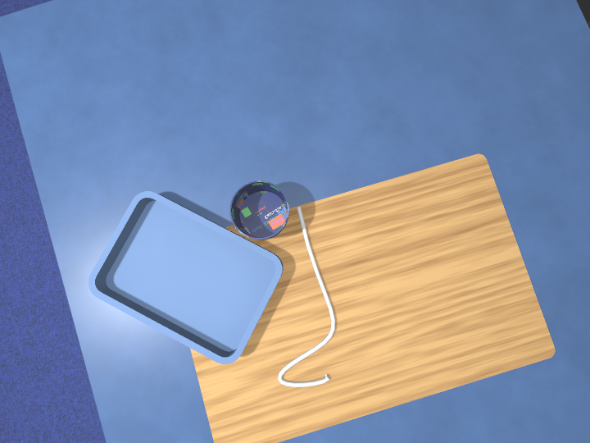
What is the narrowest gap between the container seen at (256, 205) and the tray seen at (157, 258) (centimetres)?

0.4cm

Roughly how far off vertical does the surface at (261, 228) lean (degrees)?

90°

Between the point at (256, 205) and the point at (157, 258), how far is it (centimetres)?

13.3cm

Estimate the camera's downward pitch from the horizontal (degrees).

84°

